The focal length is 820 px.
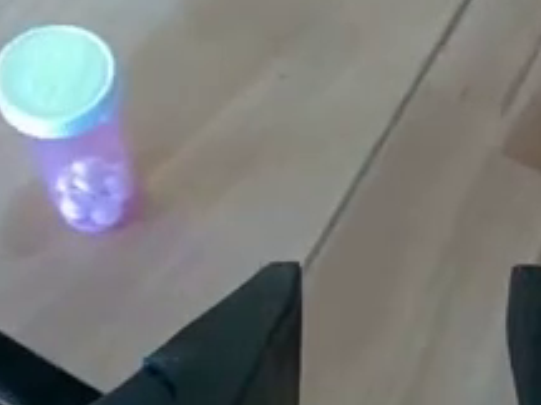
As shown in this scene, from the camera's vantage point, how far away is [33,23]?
26.2 cm

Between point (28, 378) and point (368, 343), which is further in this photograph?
point (368, 343)

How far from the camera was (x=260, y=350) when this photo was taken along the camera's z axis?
0.08 meters

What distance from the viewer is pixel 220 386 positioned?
0.234ft

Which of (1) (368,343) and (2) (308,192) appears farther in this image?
(1) (368,343)

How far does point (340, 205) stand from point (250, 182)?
27mm

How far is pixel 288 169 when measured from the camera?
241mm

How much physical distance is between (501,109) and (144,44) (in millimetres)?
233

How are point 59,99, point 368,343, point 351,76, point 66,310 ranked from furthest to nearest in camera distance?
point 368,343 > point 351,76 > point 66,310 > point 59,99

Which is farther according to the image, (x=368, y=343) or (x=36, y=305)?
(x=368, y=343)

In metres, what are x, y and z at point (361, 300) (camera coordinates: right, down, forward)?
(0.042, 0.045, 0.379)

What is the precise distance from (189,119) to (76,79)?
72 millimetres

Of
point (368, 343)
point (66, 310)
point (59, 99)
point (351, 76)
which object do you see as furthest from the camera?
point (368, 343)

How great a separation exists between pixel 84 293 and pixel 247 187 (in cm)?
5.4

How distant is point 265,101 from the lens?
9.91 inches

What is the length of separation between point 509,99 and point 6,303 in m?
0.30

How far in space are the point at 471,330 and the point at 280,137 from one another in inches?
6.84

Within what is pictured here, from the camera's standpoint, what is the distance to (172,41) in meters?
0.26

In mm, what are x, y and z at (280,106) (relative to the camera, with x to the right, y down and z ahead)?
(3, -30, 251)

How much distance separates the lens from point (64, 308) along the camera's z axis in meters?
0.22

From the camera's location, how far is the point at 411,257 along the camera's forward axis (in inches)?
15.27

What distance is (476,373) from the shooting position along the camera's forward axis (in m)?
0.36

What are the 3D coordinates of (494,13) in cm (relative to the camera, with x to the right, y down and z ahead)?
(12.9, -10.9, 45.6)
